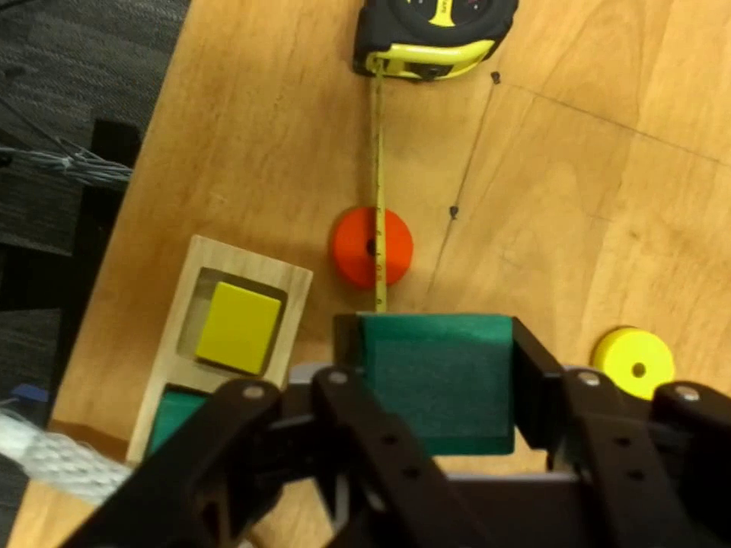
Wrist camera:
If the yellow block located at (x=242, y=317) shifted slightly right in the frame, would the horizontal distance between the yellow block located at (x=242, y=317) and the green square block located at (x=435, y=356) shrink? yes
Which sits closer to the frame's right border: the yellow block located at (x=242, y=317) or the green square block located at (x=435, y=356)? the green square block
